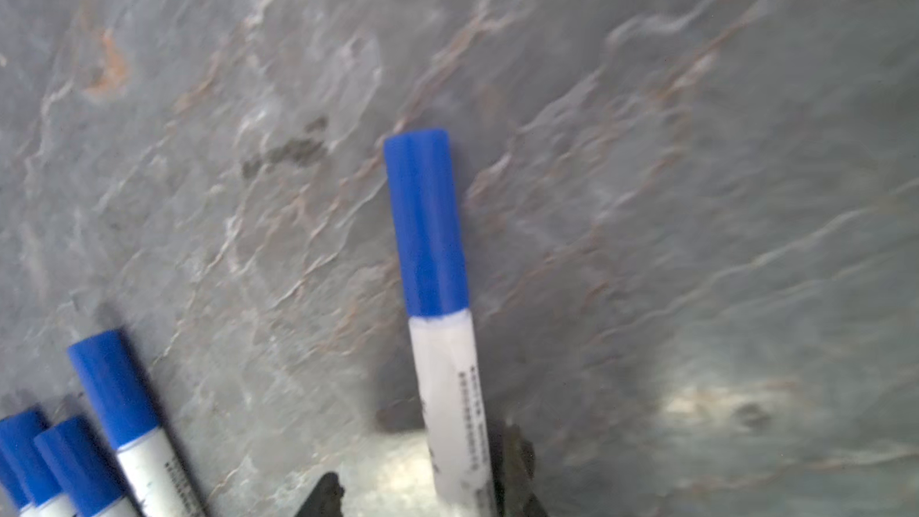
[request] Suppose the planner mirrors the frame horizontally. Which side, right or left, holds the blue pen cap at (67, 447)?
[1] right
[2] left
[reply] 1
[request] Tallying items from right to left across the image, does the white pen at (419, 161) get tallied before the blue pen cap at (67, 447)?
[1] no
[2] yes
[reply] 2
